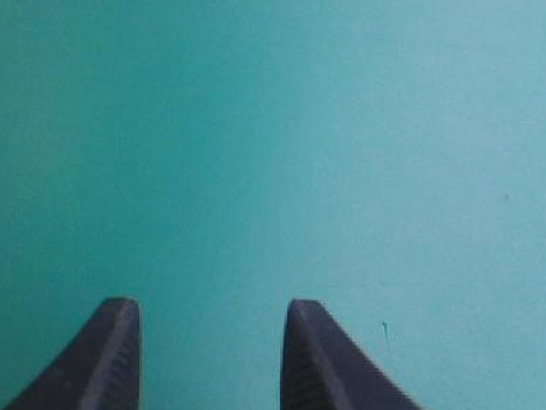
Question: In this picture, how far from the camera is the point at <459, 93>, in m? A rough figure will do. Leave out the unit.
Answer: 0.39

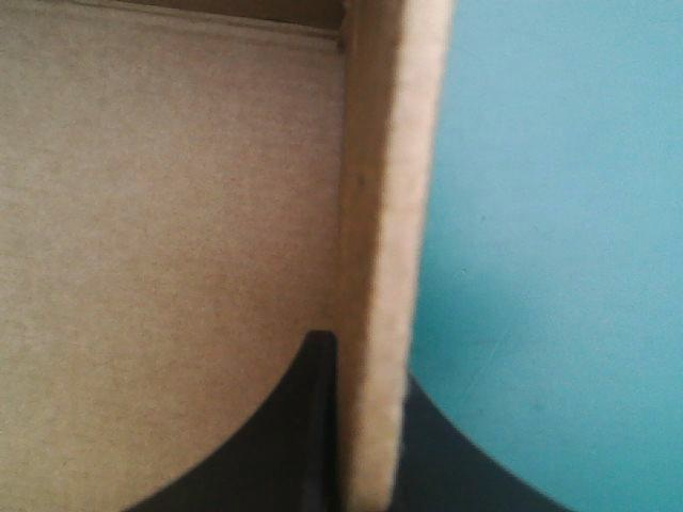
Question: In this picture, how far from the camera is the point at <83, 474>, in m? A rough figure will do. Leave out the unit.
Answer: 0.17

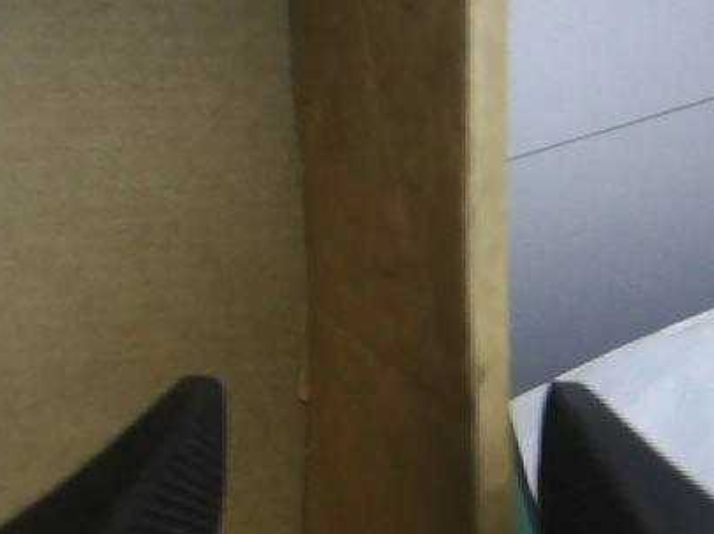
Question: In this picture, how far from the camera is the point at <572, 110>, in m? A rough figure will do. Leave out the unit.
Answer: 0.31

